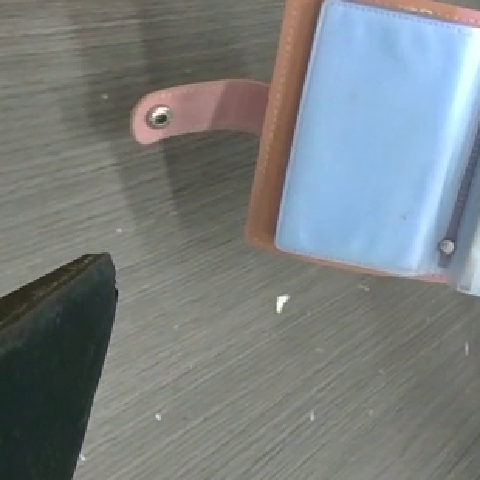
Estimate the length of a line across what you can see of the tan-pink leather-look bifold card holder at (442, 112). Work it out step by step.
Physical size ~ 9.9 cm
Opposite edges: (375, 272), (433, 1)
Size in pixels = sqrt((433 - 375)**2 + (272 - 1)**2) = 277 px
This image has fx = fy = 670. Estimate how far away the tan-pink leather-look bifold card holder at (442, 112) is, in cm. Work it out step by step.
Depth = focal length * physical size / size in pixels = 670 * 9.9 / 277 = 23.9 cm
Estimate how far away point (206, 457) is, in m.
0.29
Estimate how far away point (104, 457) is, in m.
0.25
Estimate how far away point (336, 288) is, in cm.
36.1
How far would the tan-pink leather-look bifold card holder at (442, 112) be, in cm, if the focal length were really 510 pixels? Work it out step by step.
Depth = focal length * physical size / size in pixels = 510 * 9.9 / 277 = 18.2 cm
